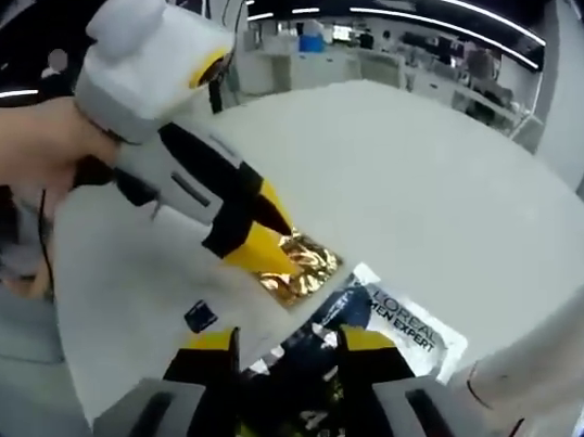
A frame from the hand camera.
Guess how far the spot at (434,194) is from the lens.
~26.2 cm
Guess how far the spot at (379,343) is from the lens.
~8.2 cm
Guess how far the spot at (104,268) is from the lens.
~18.4 cm
